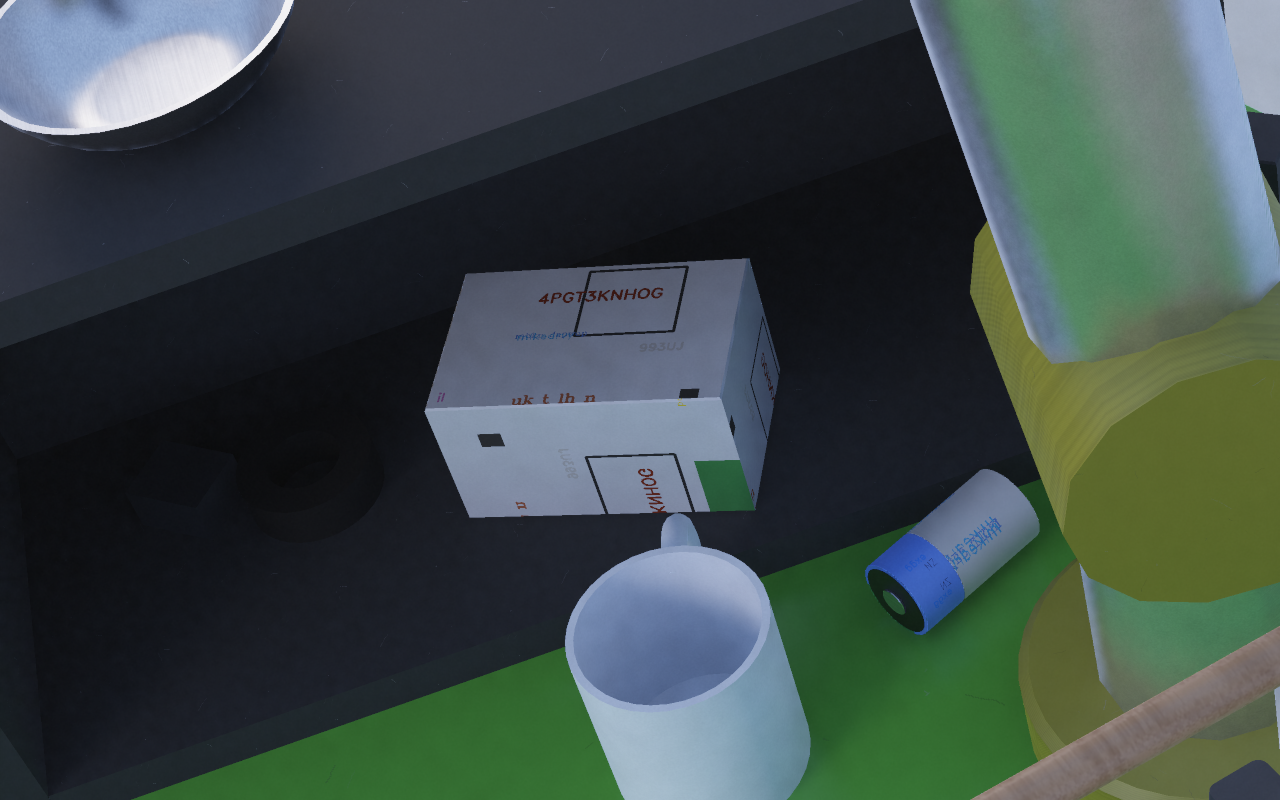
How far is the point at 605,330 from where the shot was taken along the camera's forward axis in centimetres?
99.0

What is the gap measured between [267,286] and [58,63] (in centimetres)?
21.8

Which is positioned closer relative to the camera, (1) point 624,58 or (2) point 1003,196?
(2) point 1003,196

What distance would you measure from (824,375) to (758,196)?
0.118 metres

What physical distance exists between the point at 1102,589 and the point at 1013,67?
0.234 metres

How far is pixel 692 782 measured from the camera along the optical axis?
2.925 ft

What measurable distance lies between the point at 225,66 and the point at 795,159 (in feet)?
1.049

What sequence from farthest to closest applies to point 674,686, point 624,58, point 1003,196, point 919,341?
point 919,341
point 674,686
point 624,58
point 1003,196

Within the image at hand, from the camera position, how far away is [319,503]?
1.027 metres

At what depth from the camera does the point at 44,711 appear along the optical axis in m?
1.009

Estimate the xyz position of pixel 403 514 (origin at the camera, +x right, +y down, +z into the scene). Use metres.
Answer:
(-0.097, 0.047, 1.038)

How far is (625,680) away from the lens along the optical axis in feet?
3.090

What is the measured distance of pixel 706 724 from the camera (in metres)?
0.870

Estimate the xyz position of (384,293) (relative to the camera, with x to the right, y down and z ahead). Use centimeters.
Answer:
(-11.2, -4.6, 110.6)

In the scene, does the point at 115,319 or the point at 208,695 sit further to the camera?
the point at 115,319

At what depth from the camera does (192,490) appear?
1.047 metres

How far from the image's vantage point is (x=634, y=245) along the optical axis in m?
1.120
